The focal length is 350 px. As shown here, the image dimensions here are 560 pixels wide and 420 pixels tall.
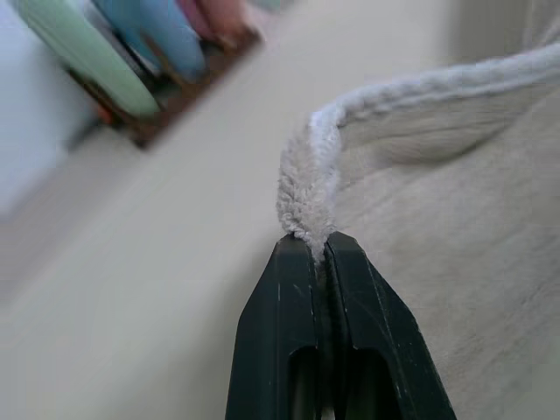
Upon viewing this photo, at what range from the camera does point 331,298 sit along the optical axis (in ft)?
0.232

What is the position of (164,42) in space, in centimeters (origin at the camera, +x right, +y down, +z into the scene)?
(-12.3, -18.1, 36.6)

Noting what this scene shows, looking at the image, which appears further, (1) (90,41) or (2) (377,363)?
(1) (90,41)

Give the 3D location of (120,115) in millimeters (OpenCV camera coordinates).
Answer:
(-180, -108, 386)

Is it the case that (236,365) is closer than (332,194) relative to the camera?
Yes

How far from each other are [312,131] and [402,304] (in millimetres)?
58

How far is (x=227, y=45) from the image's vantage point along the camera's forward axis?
0.427m

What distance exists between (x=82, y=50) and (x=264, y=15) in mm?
271

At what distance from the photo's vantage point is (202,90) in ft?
1.376

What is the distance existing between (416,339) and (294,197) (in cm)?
4.7

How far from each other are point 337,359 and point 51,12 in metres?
0.374

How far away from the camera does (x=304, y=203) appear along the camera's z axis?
92mm

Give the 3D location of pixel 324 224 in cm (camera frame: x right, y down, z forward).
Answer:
(1.1, 0.3, 8.8)

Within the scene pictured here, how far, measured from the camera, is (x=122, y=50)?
1.372 feet

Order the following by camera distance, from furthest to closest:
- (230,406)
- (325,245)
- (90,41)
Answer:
(90,41) → (325,245) → (230,406)

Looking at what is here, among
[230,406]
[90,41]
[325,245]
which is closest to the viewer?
[230,406]

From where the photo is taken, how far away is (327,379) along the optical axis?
0.213ft

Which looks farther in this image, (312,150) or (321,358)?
(312,150)

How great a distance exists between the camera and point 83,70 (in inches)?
13.25

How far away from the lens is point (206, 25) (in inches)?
16.22

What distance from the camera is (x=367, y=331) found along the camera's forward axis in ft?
0.200

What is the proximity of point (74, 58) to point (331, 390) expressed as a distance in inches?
14.89
